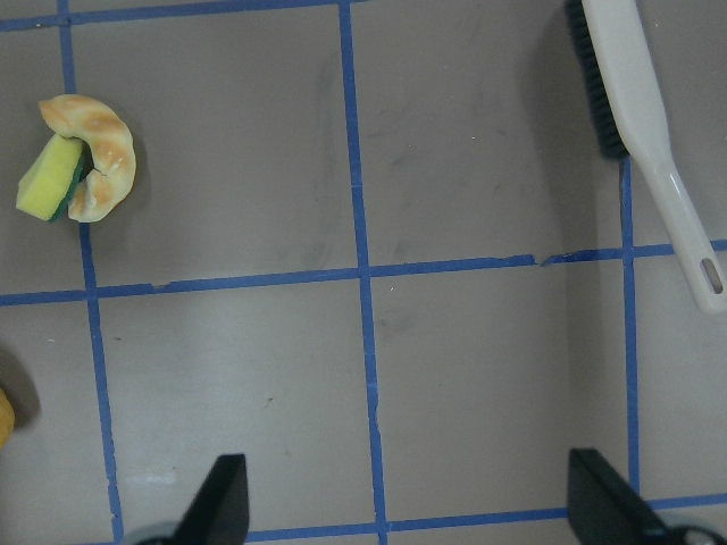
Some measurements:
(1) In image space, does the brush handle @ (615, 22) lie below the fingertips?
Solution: No.
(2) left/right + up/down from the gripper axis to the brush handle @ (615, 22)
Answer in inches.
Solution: The gripper should go 7.1 inches right and 9.0 inches up.
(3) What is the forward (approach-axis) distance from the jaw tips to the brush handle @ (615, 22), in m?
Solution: Roughly 0.265 metres ahead of the tips.
